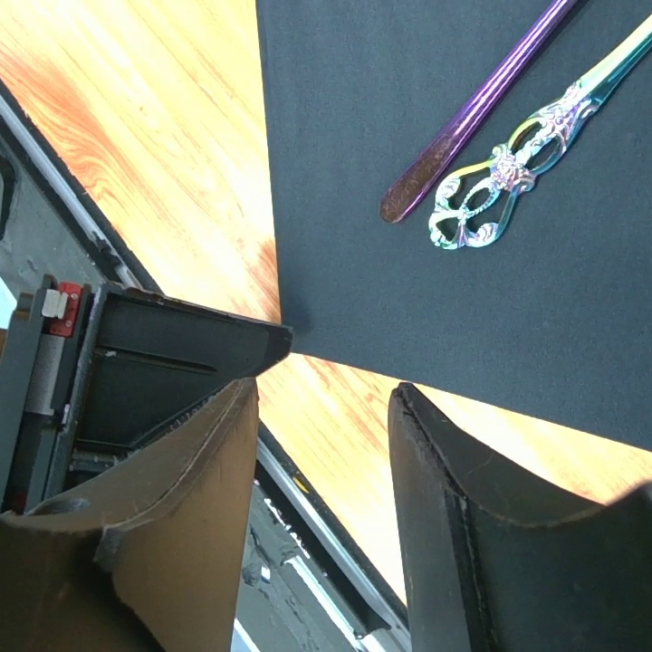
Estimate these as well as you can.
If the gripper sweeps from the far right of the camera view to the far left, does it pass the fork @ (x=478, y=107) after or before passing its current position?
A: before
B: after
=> A
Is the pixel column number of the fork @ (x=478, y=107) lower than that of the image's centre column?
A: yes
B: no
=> B
